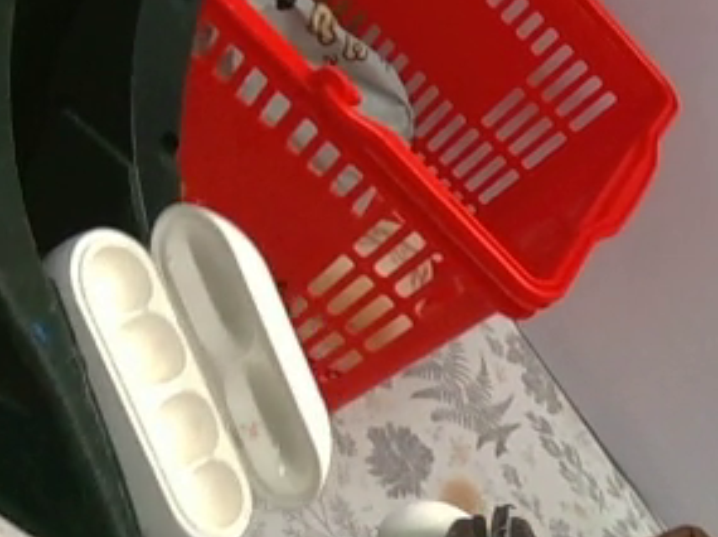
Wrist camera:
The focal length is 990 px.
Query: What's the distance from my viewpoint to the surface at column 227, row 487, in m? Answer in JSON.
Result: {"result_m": 0.203}
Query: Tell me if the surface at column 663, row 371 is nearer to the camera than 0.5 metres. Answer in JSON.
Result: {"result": false}
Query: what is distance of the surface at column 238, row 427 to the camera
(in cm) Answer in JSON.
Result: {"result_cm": 21.1}
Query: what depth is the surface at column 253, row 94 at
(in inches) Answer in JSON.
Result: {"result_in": 20.5}
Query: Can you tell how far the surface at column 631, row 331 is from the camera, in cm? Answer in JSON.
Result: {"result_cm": 83.1}
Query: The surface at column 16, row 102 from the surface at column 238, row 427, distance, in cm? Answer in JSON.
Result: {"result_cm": 7.9}
